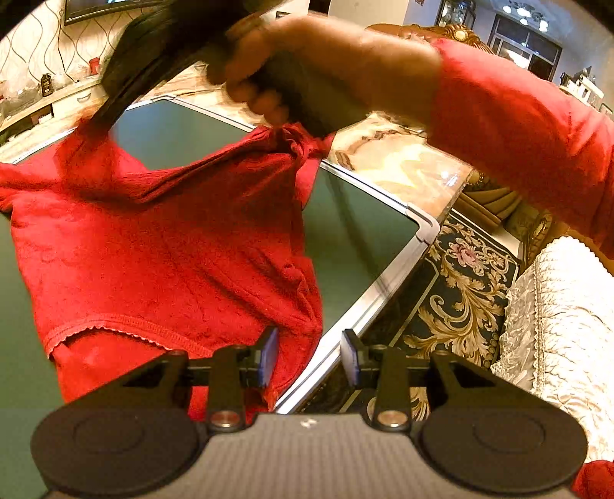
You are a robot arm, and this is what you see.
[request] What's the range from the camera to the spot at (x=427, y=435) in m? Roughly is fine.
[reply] Approximately 0.05 metres.
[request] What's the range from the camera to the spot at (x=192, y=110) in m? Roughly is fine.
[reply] Approximately 0.43 metres.
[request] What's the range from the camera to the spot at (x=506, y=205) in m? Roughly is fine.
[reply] Approximately 1.17 metres.
